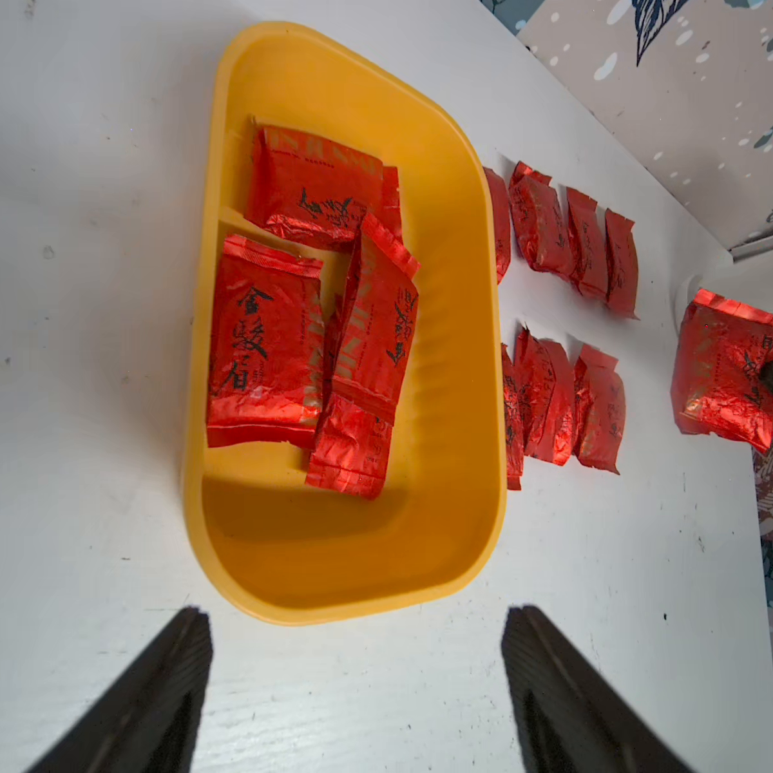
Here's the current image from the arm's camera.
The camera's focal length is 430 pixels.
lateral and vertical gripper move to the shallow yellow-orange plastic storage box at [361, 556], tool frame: Right: 0.1 centimetres; down: 9.2 centimetres.
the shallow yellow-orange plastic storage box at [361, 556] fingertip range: 13.6 centimetres.
